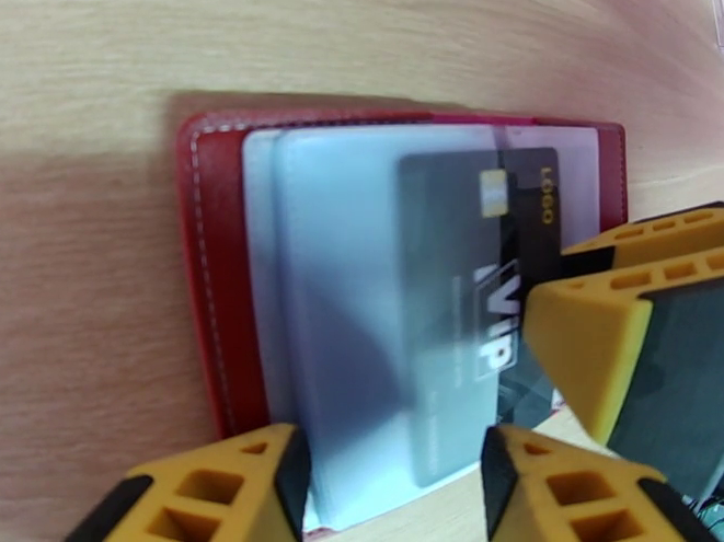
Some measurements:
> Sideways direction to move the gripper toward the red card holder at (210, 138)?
left
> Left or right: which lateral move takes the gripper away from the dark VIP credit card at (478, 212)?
left
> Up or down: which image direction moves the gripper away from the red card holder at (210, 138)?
down
